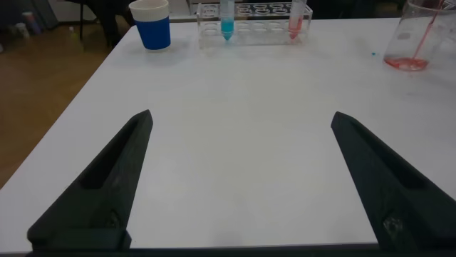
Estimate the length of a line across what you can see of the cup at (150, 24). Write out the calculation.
Physical size ≈ 6.3 cm
Endpoints: (137, 25), (169, 23)
Apparent size = √((169 − 137)² + (25 − 23)²) = 32 px
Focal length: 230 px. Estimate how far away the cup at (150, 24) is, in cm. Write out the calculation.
Depth = focal length × physical size / apparent size = 230 × 6.3 / 32 = 45.3 cm
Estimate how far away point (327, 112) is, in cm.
34.4
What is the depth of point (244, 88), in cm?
39.3
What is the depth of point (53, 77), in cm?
185.4
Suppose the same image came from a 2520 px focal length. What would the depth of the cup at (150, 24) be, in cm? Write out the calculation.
Depth = focal length × physical size / apparent size = 2520 × 6.3 / 32 = 496.1 cm
